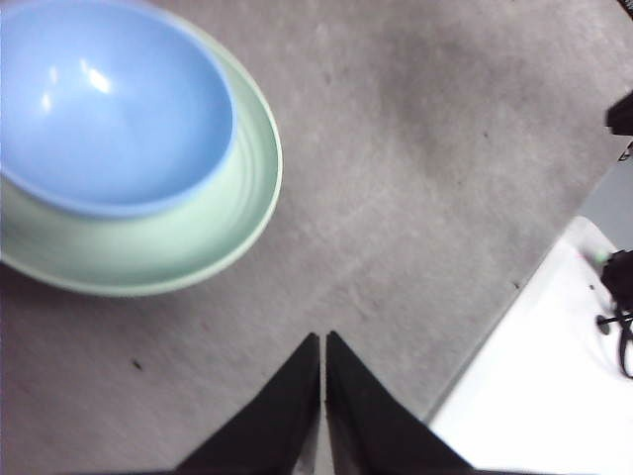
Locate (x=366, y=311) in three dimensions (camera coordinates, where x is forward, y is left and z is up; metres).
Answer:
(0.338, -0.032, -0.055)

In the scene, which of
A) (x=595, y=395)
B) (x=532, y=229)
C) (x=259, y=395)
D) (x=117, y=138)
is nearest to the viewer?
(x=259, y=395)

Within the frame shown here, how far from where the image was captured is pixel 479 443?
338mm

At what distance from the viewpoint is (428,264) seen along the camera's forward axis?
381 mm

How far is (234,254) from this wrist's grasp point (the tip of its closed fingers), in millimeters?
166

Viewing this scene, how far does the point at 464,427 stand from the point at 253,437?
307mm

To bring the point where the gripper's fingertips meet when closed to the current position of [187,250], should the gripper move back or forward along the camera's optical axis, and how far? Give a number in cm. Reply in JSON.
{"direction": "forward", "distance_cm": 15.9}

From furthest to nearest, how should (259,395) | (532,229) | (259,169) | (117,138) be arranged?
(532,229)
(259,169)
(117,138)
(259,395)

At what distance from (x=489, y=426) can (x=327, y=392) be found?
0.954ft

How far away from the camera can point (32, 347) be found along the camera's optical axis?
0.242 meters

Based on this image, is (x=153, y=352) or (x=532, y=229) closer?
(x=153, y=352)

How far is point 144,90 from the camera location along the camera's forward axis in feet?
0.969

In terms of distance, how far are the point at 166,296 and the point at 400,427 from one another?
0.233 metres

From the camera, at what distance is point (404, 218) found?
387 mm

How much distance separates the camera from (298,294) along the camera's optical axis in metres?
0.320

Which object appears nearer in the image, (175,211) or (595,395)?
(175,211)

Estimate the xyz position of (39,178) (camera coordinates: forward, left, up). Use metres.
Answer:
(0.253, 0.159, 0.033)

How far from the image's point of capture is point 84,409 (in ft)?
0.795

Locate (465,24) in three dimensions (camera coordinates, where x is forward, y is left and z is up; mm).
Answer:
(535, -167, 254)

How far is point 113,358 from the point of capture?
0.256m

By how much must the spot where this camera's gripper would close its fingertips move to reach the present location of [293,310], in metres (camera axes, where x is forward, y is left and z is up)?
(0.191, 0.022, -0.021)

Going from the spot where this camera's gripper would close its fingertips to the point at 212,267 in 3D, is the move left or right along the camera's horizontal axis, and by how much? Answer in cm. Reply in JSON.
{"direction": "left", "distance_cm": 6.8}

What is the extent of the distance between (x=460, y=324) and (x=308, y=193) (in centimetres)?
16.5

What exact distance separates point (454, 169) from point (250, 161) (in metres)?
0.212

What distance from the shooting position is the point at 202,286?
293mm

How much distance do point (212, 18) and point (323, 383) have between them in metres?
0.316

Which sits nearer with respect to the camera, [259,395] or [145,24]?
[259,395]
